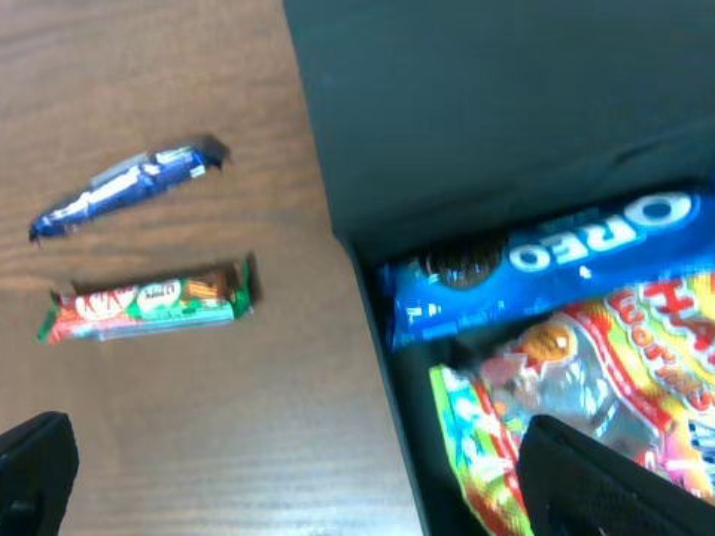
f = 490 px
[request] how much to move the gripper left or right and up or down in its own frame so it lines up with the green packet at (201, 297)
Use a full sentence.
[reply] The gripper should go 5.3 cm to the left and 6.7 cm down.
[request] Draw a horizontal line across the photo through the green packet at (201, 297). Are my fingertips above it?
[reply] No.
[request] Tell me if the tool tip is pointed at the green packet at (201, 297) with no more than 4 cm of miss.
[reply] No
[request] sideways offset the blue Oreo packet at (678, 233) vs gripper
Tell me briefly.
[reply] Best guess: 17.5 cm to the right.
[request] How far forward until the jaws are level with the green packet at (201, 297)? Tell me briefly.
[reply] The green packet at (201, 297): 17.6 cm.
